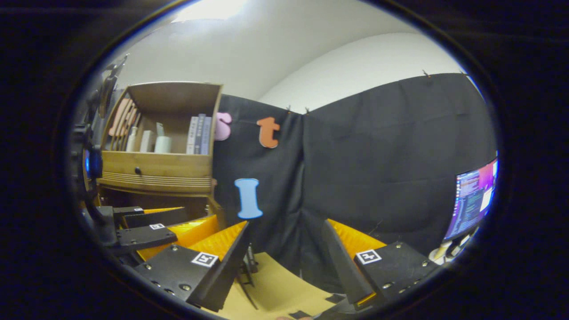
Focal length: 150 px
> what is distance of the point at <320, 147> to the camera
In centimeters, please. Tell me briefly.
104.1 centimeters or so.
> How far does the camera sit from the point at <294, 190> in centimeters? Answer in a sentence.
That's 110.1 centimeters.
> How far is the point at <360, 216> to the point at <294, 190> in centimeters? Answer in a sentence.
It comes to 55.4 centimeters.
> i need the depth for the point at <368, 110>
In centimeters, please. Tell me briefly.
75.7 centimeters from the camera.
> Please determine how far apart the point at <296, 227> and the point at <320, 147> are. In centimeters, please. Tell me briefly.
approx 75.2 centimeters
> Range to the point at <296, 227> in centimeters? Answer in a sentence.
It's about 105.2 centimeters away.
> Which object, the point at <360, 216> or the point at <391, 233>, has more distance to the camera? Answer in a sentence.
I think the point at <360, 216>.
> The point at <368, 110> from the point at <230, 202>, distance in centimeters? Tell me briefly.
~113.3 centimeters
